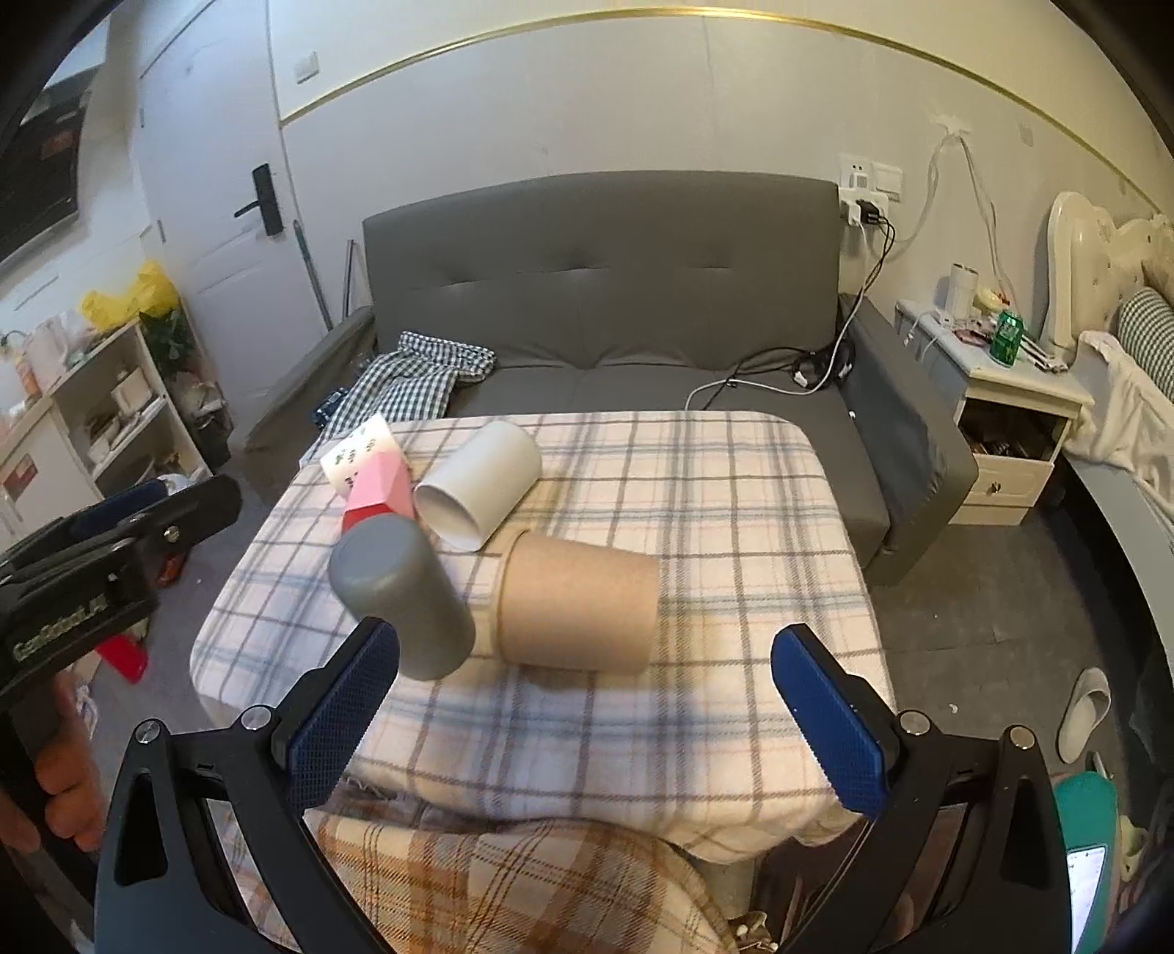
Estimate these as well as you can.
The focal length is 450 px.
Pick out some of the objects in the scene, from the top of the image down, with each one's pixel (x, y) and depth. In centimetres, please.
- gray sofa: [632, 290]; 90.8 cm
- checkered cloth: [415, 381]; 89.2 cm
- white paper cup: [341, 465]; 39.6 cm
- pink box: [382, 484]; 34.8 cm
- white paper cup: [465, 497]; 32.2 cm
- gray cup: [385, 567]; 22.4 cm
- brown paper cup: [558, 604]; 23.1 cm
- checkered cloth: [699, 751]; 22.4 cm

